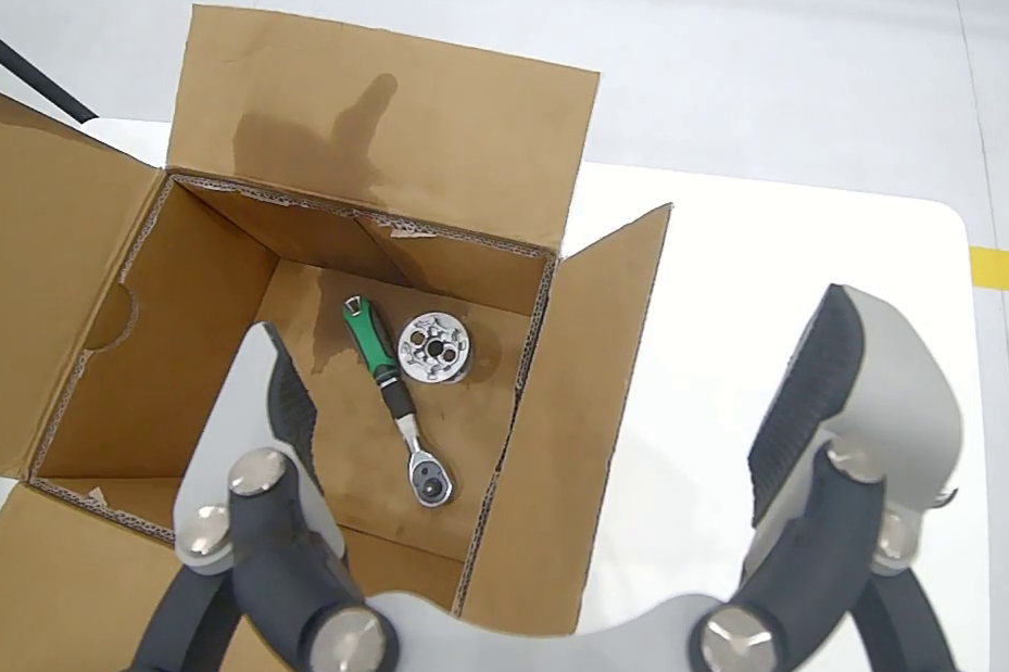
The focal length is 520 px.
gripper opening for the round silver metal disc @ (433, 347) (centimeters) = 5.9
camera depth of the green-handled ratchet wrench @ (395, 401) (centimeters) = 44.7
